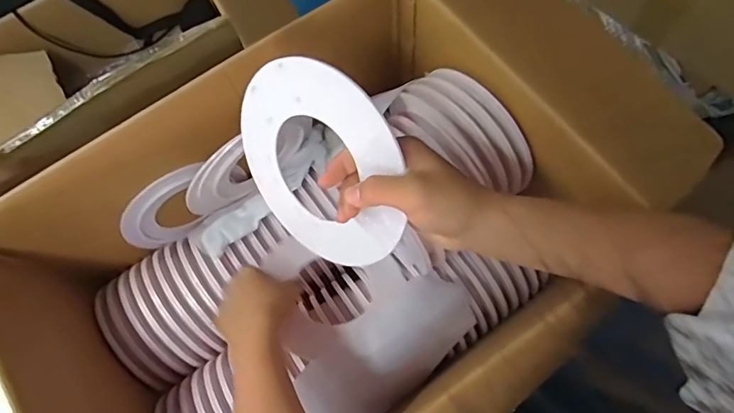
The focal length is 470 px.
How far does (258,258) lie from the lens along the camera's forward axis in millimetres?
696

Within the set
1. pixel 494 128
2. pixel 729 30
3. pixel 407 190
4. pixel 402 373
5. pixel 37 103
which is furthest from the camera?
pixel 37 103

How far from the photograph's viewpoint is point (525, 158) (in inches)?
21.69

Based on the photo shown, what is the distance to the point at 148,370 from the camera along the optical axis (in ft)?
2.20

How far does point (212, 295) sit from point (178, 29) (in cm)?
63.3

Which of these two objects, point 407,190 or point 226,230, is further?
point 226,230

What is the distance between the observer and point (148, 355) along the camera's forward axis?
663 millimetres

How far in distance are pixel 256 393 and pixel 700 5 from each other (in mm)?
788

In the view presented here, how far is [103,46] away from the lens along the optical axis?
3.134 ft

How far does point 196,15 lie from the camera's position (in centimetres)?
99.2

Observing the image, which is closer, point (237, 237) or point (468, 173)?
point (468, 173)

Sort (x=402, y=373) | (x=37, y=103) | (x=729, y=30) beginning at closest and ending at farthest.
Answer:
1. (x=402, y=373)
2. (x=729, y=30)
3. (x=37, y=103)

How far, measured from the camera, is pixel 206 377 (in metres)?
0.65

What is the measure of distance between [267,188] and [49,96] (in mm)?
638

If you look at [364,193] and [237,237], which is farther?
[237,237]

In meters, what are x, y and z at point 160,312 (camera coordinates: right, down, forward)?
(-0.296, 0.152, 0.670)

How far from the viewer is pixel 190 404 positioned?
0.63m

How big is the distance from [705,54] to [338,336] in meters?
0.71

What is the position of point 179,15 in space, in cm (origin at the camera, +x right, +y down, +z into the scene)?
(-39.6, -40.3, 98.8)

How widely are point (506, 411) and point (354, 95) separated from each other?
35.1cm

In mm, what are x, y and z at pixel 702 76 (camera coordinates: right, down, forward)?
(545, -212, 759)

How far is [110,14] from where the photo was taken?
92.0 centimetres

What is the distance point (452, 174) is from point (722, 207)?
3.132 ft
